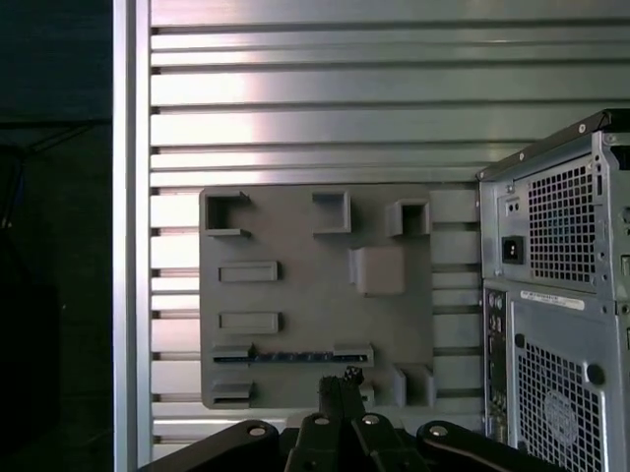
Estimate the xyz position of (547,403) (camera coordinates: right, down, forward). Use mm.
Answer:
(159, 110, 262)

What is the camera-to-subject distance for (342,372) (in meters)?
0.357

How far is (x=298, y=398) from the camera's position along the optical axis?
0.363 m

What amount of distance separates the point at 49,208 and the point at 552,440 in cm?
137.3

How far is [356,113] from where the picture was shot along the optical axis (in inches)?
14.83

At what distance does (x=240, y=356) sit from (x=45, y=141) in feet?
3.804

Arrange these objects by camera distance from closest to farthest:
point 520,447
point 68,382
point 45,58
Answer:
point 520,447, point 68,382, point 45,58

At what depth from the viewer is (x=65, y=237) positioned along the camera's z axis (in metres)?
1.188

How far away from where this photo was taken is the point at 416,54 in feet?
1.241

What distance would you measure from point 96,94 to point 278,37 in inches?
44.10

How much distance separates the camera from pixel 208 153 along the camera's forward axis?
0.379 meters

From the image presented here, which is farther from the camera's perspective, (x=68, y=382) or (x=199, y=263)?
(x=68, y=382)

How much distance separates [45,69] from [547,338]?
156.7 centimetres

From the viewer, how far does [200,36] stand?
0.383m

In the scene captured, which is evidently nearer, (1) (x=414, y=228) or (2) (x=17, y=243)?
(1) (x=414, y=228)

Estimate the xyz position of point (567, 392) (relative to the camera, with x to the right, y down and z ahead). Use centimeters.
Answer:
(16.1, 9.6, 24.4)

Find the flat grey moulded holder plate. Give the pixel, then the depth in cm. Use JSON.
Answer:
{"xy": [295, 295], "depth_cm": 36.6}

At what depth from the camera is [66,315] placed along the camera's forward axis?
117.7 cm
